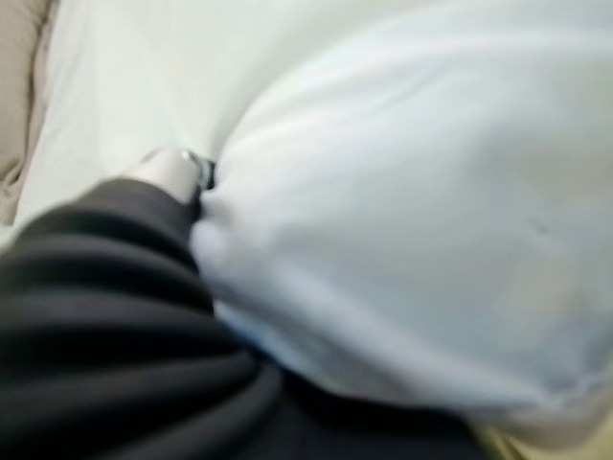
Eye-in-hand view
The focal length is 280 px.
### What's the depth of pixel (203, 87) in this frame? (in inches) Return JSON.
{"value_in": 11.0}

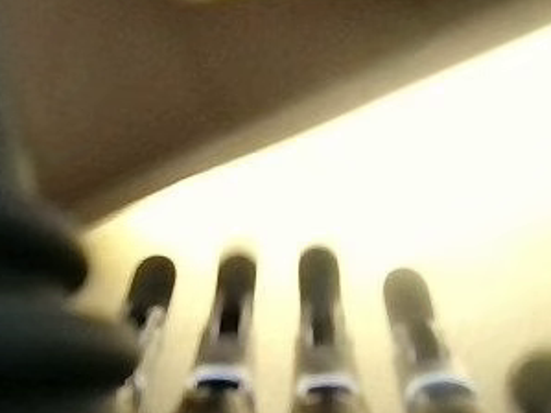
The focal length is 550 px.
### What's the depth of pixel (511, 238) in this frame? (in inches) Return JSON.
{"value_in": 15.2}

